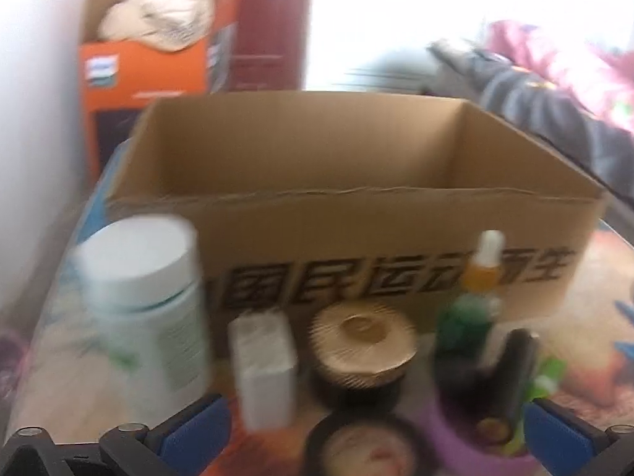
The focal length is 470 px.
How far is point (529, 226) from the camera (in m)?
0.265
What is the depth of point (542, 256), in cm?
28.7
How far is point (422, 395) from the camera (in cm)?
25.7
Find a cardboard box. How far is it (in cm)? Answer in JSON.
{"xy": [312, 200], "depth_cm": 21.3}
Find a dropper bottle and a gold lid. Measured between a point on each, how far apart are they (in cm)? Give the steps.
Dropper bottle: at (467, 320), depth ≈ 25.1 cm
Gold lid: at (364, 343), depth ≈ 22.7 cm
Offset across the image ≈ 5.6 cm
Depth offset = 25.1 - 22.7 = 2.4 cm
Straight-line distance = √(offset across the image² + depth offset²) = √(5.6² + 2.4²) = 6.1 cm
